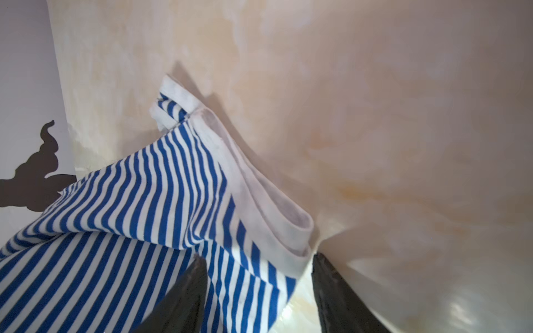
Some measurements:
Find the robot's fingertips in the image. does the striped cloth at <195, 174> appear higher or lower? Higher.
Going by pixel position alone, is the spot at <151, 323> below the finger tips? Yes.
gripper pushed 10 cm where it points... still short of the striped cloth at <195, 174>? No.
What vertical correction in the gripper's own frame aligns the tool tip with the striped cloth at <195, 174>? 2.2 cm up.
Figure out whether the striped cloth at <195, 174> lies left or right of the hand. left
